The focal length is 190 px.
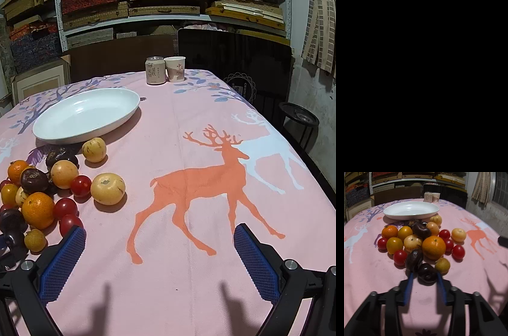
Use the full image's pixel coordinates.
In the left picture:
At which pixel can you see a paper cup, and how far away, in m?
(175, 69), 0.543 m

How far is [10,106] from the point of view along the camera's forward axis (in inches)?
47.88

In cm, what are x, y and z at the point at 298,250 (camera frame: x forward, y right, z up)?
(15.6, 15.0, -9.2)

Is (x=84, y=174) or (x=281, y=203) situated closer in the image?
(x=281, y=203)

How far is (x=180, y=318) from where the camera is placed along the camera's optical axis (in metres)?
0.123

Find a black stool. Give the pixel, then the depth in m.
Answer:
(299, 118), 1.073 m

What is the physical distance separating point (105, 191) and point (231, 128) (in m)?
0.263

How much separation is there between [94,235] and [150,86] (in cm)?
51.2

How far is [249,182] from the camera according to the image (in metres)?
0.240

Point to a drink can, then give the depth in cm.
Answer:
(156, 70), 53.1 cm

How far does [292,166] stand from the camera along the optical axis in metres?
0.250

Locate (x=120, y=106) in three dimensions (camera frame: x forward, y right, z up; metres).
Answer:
(0.424, -0.115, 0.150)

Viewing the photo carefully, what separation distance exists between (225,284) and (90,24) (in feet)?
5.353

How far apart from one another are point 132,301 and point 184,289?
50mm

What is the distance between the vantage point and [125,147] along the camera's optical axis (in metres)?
0.310

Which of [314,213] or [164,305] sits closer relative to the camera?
[164,305]

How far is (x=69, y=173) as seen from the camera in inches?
8.92

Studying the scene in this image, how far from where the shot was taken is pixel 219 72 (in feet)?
4.097

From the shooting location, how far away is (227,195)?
227 mm

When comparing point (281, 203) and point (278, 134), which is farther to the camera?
point (278, 134)
